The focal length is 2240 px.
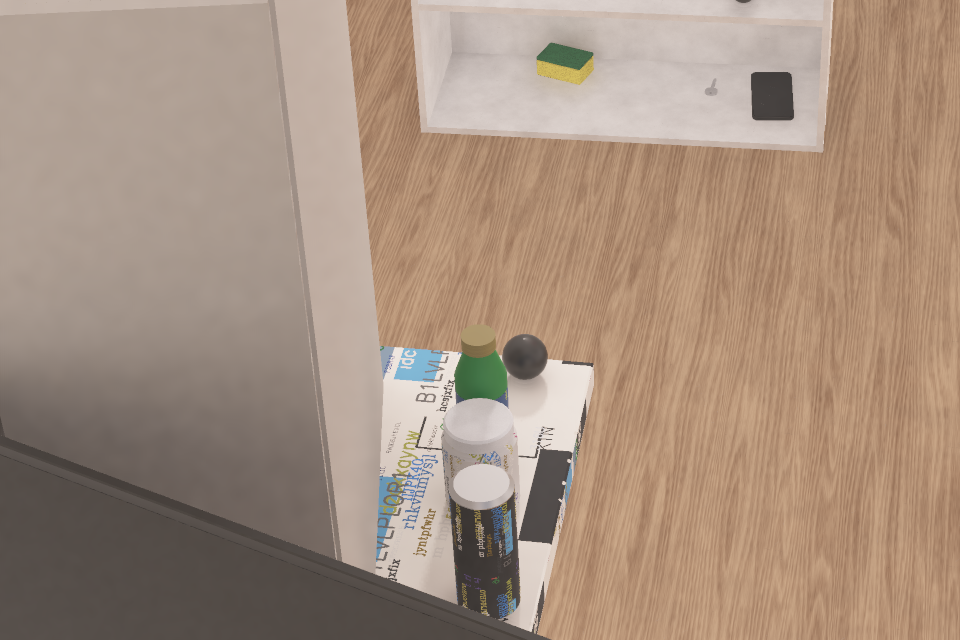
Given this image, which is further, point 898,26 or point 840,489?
point 898,26

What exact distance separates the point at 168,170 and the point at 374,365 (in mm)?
632

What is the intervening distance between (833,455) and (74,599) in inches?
75.25

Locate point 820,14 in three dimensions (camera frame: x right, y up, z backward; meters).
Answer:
(0.560, 0.503, -3.682)

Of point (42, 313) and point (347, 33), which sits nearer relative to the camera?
point (42, 313)

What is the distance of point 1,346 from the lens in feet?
4.806

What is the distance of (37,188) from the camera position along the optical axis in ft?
4.552

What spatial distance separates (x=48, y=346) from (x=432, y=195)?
2334 mm

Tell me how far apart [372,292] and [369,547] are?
0.866 ft

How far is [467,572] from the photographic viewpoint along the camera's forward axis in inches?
71.44

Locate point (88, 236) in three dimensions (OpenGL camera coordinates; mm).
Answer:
(-247, 53, -1410)

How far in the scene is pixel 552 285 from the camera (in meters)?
3.566

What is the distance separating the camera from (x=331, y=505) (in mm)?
1562

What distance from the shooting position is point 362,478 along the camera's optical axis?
180.5 cm

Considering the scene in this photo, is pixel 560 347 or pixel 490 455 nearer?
pixel 490 455

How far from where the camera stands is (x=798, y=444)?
3.239 meters

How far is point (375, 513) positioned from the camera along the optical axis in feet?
6.326
